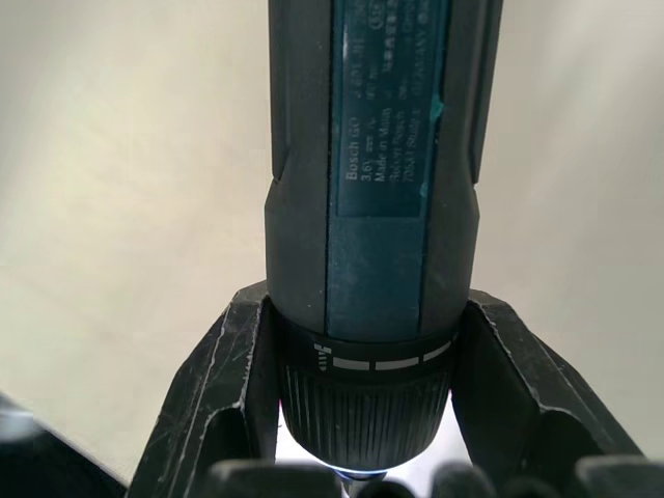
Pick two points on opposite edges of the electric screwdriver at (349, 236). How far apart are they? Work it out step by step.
Real size ≈ 3.5 cm
Edges: (265, 235), (475, 238)
Size in pixels = sqrt((475 - 265)^2 + (238 - 235)^2) = 210 px
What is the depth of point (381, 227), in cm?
6.0
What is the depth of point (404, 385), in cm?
7.1
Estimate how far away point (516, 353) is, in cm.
6.4
